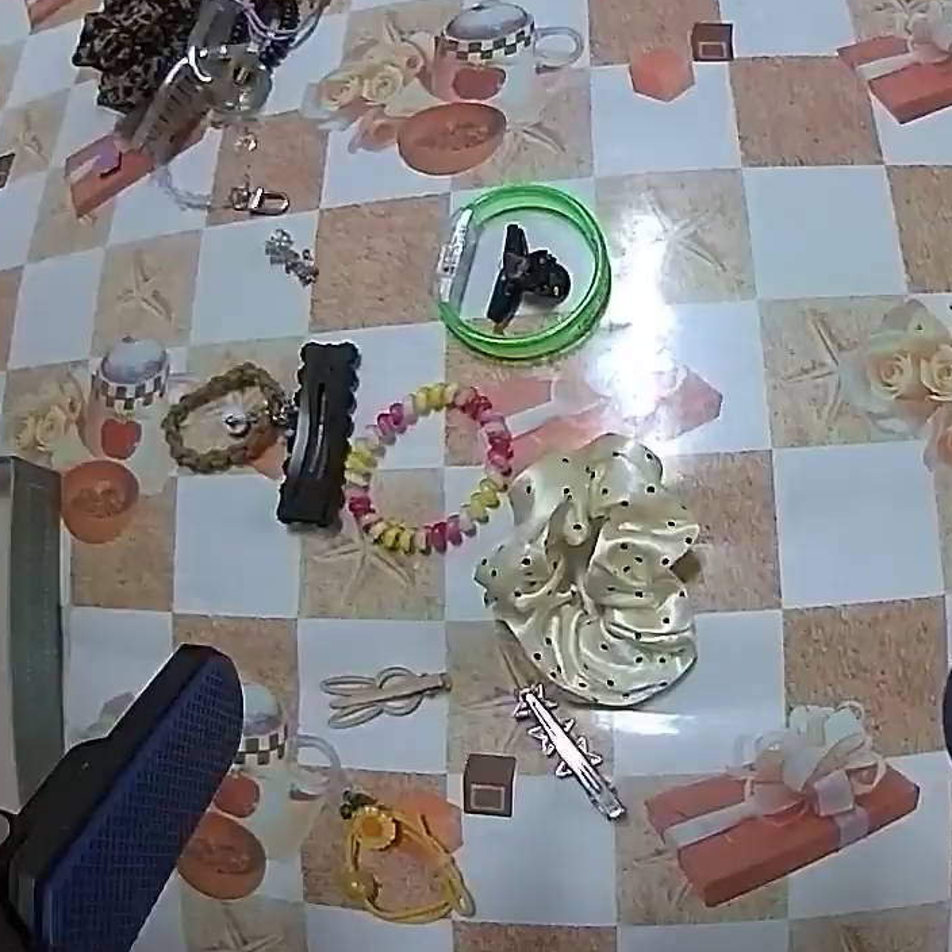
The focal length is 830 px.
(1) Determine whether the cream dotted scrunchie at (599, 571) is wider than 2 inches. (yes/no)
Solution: yes
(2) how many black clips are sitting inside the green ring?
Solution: just one
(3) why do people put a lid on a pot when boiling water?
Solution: it traps the heat so the water boils faster.
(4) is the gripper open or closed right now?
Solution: it looks open.
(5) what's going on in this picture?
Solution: a bunch of hair accessories and bracelets are spread out on a table with a checkered, patterned covering, with part of a blue-padded gripper showing at the edge.
